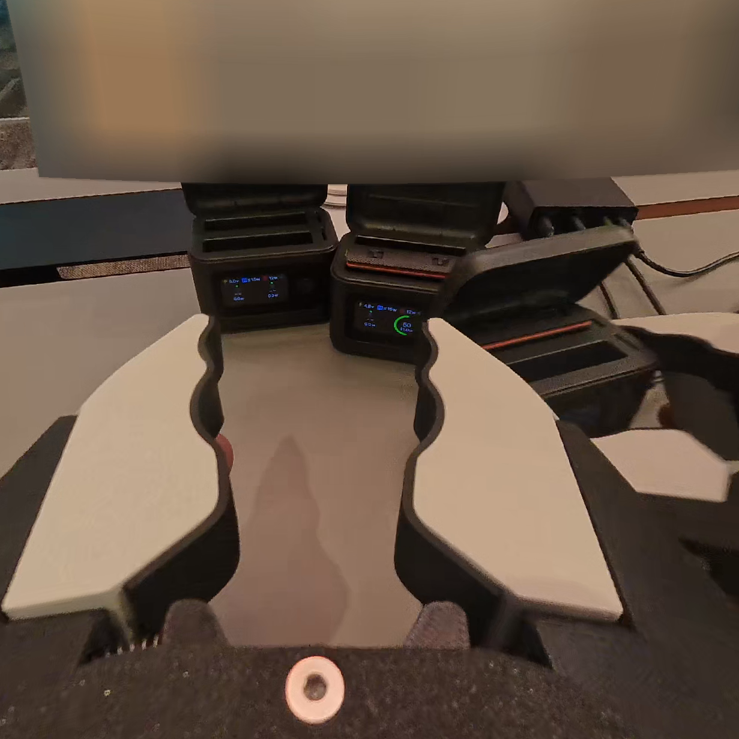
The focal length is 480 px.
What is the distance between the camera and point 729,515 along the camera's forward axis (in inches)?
4.47

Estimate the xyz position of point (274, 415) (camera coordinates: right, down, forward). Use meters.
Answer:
(-0.047, 0.021, 0.227)

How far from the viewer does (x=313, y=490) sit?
0.663 ft

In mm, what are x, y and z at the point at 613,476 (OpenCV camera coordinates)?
(39, 17, 84)

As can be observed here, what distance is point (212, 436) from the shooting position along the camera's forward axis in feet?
0.341

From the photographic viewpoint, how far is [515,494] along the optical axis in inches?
3.13

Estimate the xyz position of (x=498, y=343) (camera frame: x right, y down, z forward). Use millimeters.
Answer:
(47, -10, 190)

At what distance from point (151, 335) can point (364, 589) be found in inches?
6.88

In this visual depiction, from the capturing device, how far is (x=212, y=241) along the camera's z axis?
23.8 cm

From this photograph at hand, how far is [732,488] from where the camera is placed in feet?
0.392

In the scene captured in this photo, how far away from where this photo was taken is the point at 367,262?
0.223 metres

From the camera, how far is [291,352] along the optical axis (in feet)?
0.840

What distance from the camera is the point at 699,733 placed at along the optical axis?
5.5 cm

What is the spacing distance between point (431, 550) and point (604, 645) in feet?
0.073
